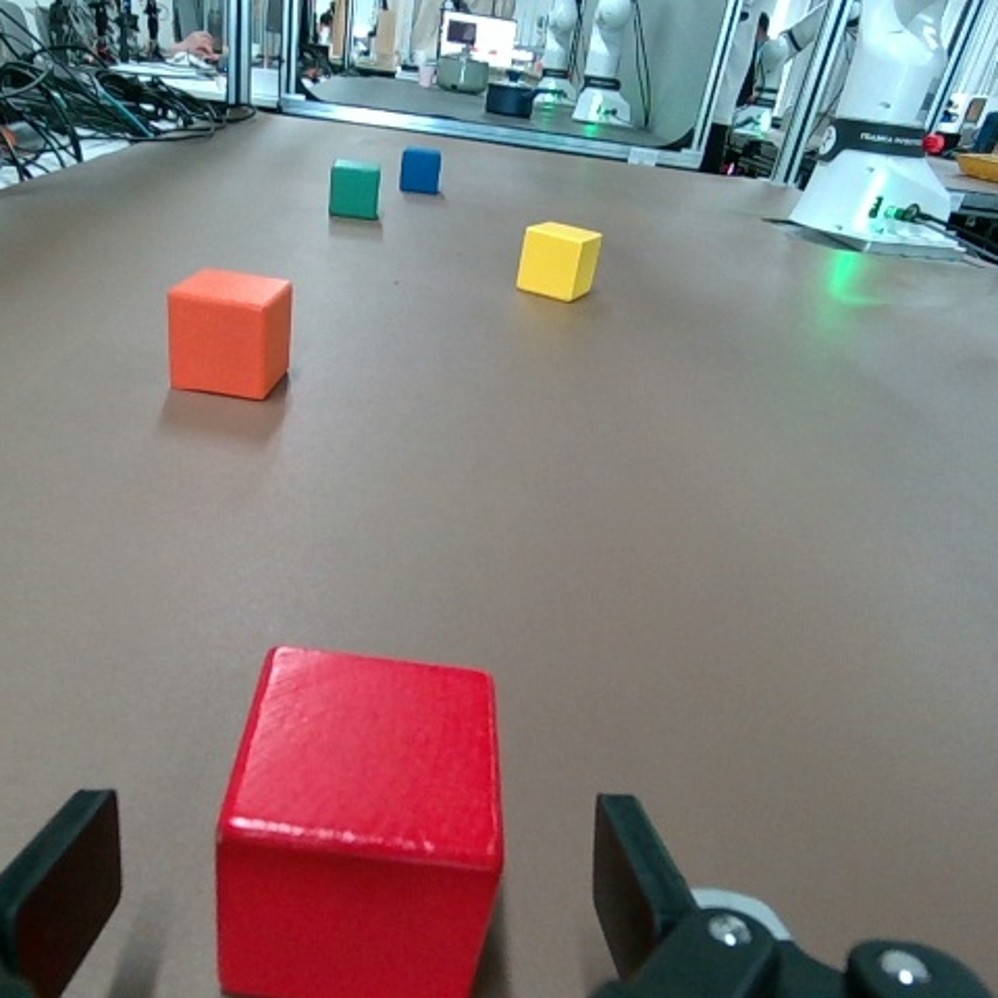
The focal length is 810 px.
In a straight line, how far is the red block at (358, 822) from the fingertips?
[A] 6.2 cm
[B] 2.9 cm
B
